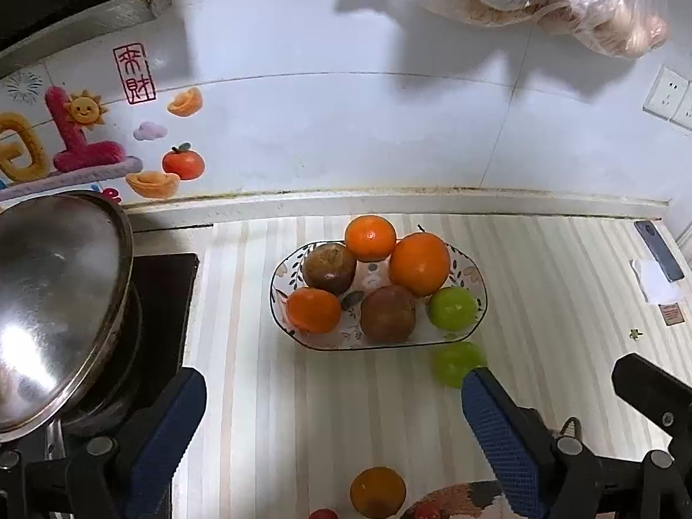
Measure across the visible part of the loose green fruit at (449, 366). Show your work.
Physical size: about 6.1 cm
Endpoints: (435, 379), (476, 344)
Size in pixels = sqrt((476 - 435)^2 + (379 - 344)^2) = 54 px
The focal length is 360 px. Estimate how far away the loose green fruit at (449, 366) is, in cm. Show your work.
Depth = focal length * physical size / size in pixels = 360 * 6.1 / 54 = 40.7 cm
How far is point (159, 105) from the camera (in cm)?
38.2
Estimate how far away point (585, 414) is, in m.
0.37
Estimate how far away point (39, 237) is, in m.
0.30
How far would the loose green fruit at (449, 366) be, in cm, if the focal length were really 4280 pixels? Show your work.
Depth = focal length * physical size / size in pixels = 4280 * 6.1 / 54 = 483.5 cm
